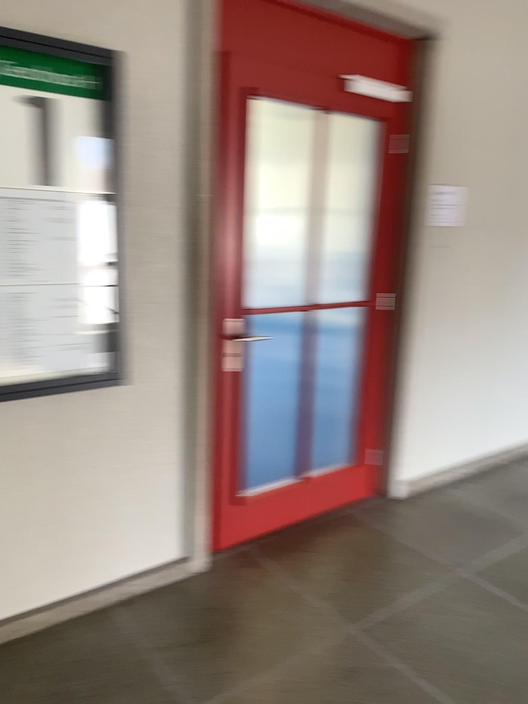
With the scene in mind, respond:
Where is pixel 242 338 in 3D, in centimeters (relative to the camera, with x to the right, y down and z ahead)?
(-10, -5, 260)

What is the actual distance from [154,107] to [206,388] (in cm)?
110

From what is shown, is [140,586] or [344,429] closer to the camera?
[140,586]

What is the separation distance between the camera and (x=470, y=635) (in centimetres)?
219

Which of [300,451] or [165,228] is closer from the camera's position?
[165,228]

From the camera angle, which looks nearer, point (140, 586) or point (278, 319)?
point (140, 586)

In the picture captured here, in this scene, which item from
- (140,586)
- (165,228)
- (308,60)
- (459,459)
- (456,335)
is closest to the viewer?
(165,228)

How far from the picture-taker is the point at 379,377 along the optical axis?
319 centimetres

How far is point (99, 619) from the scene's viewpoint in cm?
221

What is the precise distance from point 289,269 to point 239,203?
0.40 m

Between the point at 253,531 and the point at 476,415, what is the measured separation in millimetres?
1720

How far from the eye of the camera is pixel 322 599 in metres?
2.37

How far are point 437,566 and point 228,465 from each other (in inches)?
40.9

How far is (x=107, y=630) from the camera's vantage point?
215cm

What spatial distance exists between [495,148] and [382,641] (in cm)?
256

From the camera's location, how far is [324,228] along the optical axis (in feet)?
9.09

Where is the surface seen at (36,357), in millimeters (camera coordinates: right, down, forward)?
(-778, 26, 1993)

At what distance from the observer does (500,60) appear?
309cm

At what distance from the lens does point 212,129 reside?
2299 mm

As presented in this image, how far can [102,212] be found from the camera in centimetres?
202

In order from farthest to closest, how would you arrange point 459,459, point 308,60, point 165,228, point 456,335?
point 459,459 → point 456,335 → point 308,60 → point 165,228

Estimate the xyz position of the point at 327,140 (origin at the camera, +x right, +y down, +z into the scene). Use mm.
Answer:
(285, -961, 2693)

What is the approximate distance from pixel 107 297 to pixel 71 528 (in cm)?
88
